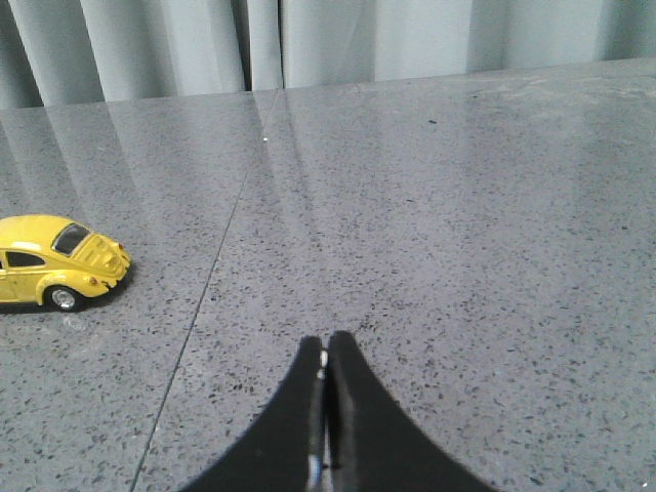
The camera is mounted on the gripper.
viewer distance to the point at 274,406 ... 83 mm.
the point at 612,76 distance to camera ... 591 mm.
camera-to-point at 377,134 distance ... 475 mm.
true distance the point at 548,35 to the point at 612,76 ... 108 mm.
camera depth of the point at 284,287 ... 268 mm.
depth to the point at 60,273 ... 257 mm.
